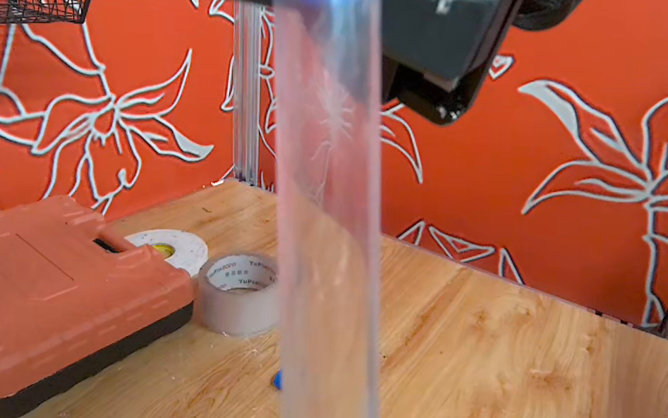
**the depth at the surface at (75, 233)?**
21.1 inches

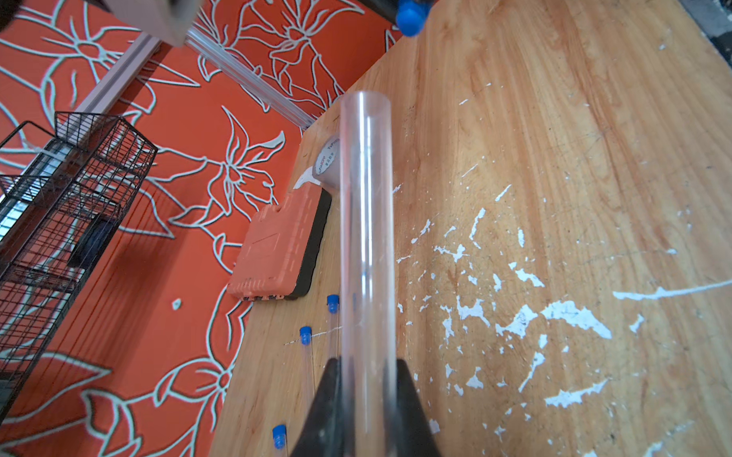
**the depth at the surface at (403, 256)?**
12.4 inches

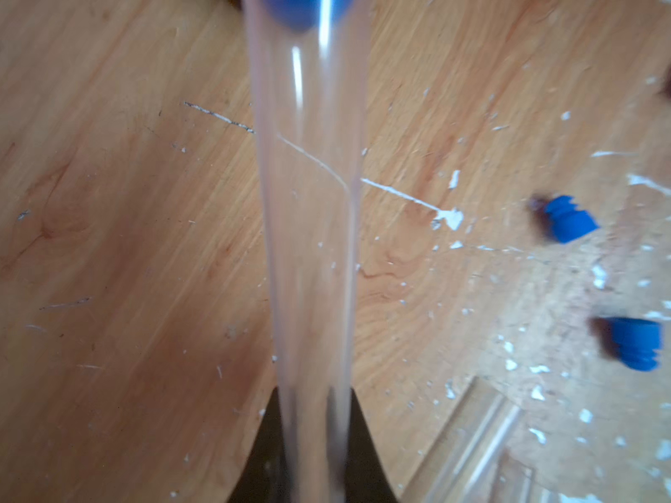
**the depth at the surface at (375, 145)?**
6.4 inches

